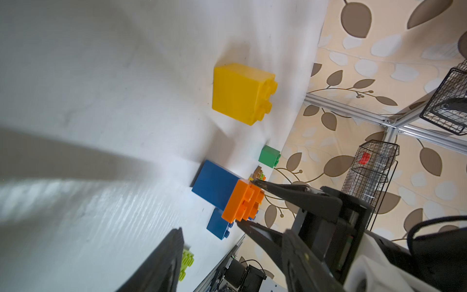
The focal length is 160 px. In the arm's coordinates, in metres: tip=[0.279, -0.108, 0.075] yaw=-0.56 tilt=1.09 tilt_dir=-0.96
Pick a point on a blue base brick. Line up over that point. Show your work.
Blue base brick: pixel (215, 187)
Spot straight below the gripper: (157, 188)
Error right in the image ≈ 0.034 m
Error up in the image ≈ -0.034 m
Image right, in the arm's axes = (cos(yaw), sin(yaw)) = (cos(-0.56), sin(-0.56)) = (0.847, -0.531)
Image up, in the arm's axes = (-sin(yaw), cos(yaw)) = (0.531, 0.847)
Move = error right × image right + error up × image up = 0.034 × (0.847, -0.531) + (-0.034) × (0.531, 0.847) = (0.011, -0.047) m
Goal = tip + move = (0.279, -0.108) + (0.011, -0.047) = (0.290, -0.155) m
Distance to move = √(0.011² + (-0.047)²) = 0.048 m
Lined up already (within 0.02 m)? 0.048 ≥ 0.02, so no
